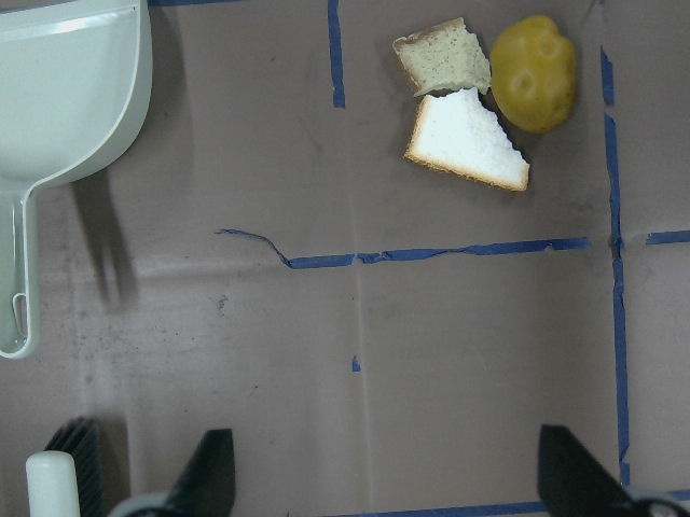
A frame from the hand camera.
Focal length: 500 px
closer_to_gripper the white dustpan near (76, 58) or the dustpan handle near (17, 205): The dustpan handle.
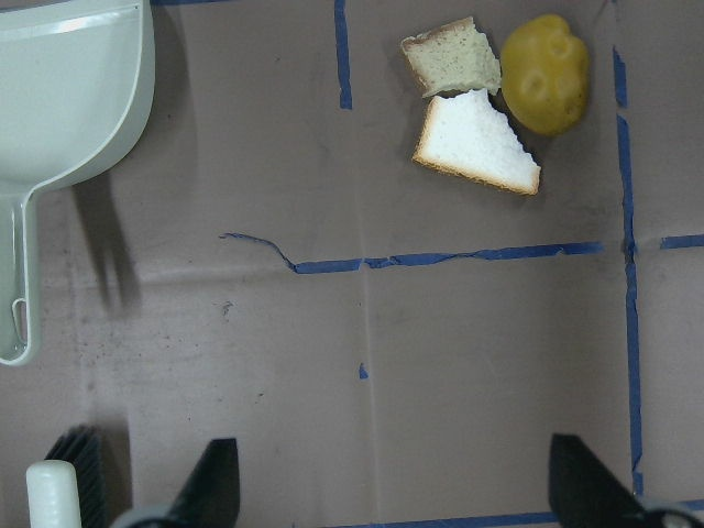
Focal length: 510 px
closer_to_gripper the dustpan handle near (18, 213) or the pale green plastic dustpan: The dustpan handle.
